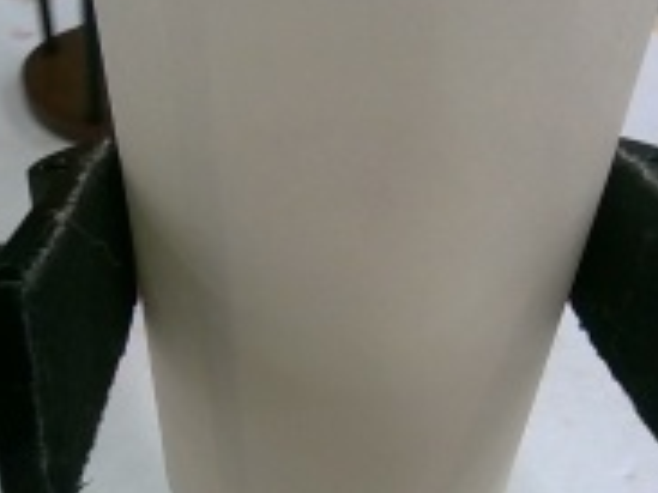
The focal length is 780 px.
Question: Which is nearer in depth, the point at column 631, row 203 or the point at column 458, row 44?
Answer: point at column 458, row 44

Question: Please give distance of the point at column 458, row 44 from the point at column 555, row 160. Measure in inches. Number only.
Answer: 0.8

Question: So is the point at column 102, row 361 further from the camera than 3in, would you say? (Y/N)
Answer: Y.

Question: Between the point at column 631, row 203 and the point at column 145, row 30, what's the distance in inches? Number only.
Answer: 2.4

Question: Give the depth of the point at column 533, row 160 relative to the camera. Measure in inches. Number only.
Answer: 3.1

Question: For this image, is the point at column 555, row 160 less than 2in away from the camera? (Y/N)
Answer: N.

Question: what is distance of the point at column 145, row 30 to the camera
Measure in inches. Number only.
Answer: 3.0

